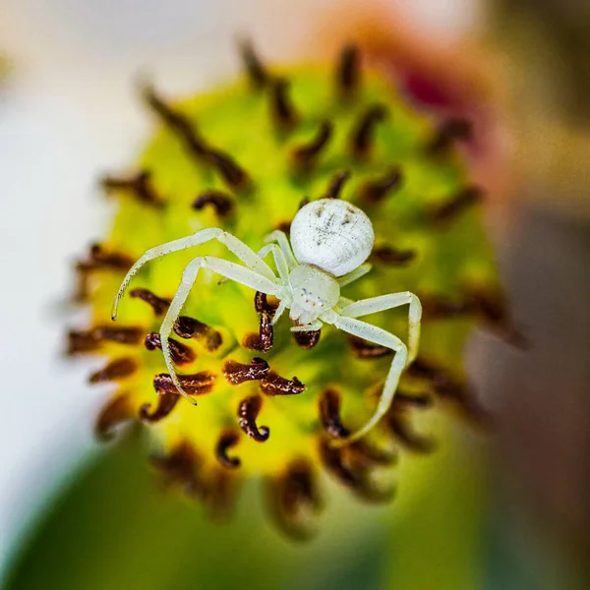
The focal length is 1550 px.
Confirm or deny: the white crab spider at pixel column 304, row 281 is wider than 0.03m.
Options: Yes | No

No

